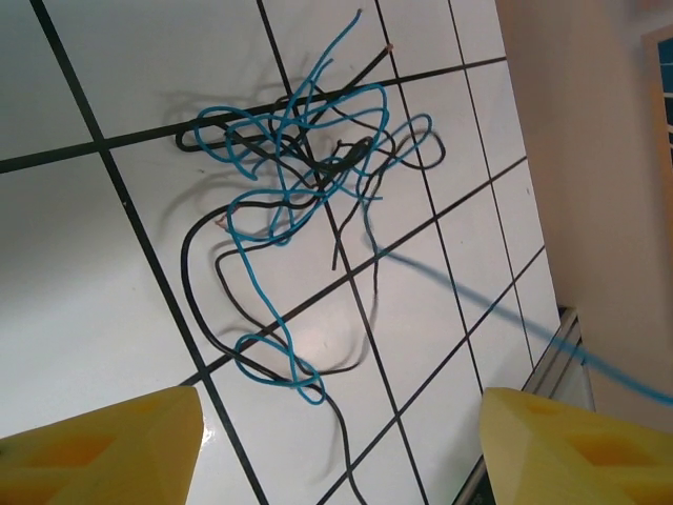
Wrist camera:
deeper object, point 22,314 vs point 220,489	Point 220,489
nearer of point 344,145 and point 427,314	Point 344,145
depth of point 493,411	86 mm
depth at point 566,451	64 mm
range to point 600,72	410 mm
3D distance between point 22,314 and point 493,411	146 mm
